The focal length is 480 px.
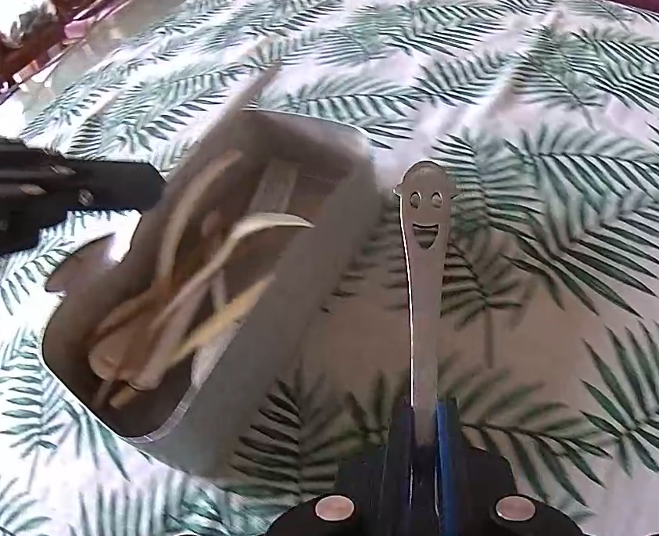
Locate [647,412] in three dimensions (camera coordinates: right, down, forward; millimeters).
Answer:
(149, 69, 186)

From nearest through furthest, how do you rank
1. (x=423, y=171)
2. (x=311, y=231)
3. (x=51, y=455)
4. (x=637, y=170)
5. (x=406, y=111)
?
(x=423, y=171) < (x=311, y=231) < (x=51, y=455) < (x=637, y=170) < (x=406, y=111)

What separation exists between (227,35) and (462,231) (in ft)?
1.479

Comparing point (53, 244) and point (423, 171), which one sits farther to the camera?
point (53, 244)

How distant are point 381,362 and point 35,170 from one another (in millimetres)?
182

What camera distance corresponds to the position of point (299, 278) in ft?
0.782

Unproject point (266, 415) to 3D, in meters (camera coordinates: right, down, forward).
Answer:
(-0.034, 0.074, 0.238)

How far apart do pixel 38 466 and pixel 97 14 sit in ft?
5.008

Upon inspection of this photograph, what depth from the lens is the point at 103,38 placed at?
744 mm

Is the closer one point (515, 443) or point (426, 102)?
point (515, 443)

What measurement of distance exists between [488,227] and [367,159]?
8.4 centimetres

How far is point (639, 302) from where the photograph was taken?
0.221 meters

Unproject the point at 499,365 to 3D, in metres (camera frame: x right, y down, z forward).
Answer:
(0.083, 0.048, 0.223)

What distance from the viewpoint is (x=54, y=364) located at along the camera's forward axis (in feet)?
0.778

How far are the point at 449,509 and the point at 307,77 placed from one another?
425mm

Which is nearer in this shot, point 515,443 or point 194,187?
point 515,443

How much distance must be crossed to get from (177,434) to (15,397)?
196mm

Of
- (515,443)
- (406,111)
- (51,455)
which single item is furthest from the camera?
(406,111)

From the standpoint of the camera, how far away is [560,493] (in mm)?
177

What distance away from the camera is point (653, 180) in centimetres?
26.9

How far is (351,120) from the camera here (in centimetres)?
36.9

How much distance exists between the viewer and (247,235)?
0.284 metres

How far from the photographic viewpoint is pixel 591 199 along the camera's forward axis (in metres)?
0.271
